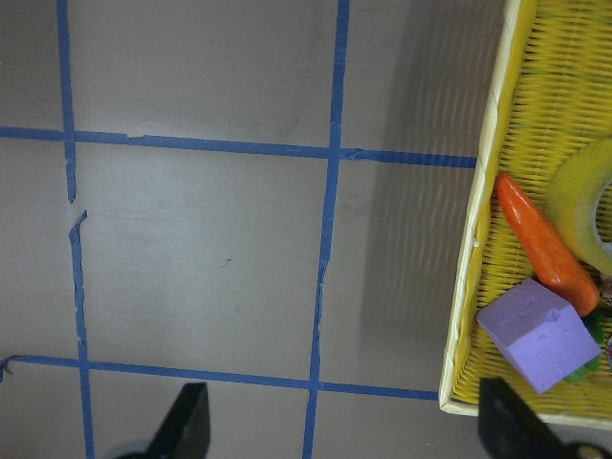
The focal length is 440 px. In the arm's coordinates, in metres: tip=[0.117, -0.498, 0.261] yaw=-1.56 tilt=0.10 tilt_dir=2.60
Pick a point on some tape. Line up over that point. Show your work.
Tape: pixel (579, 184)
Spot straight below the gripper: (336, 240)
Error right in the image ≈ 0.192 m
Error up in the image ≈ 0.053 m
Image right, in the arm's axes = (cos(yaw), sin(yaw)) = (cos(-1.56), sin(-1.56)) = (0.011, -1.000)
Image up, in the arm's axes = (-sin(yaw), cos(yaw)) = (1.000, 0.011)
Move = error right · image right + error up · image up = 0.192 · (0.011, -1.000) + 0.053 · (1.000, 0.011) = (0.055, -0.191) m
Goal = tip + move = (0.117, -0.498) + (0.055, -0.191) = (0.172, -0.689) m
Length of the move = √(0.055² + (-0.191)²) = 0.199 m
Lined up before the move (within 0.02 m)? 0.199 ≥ 0.02, so no
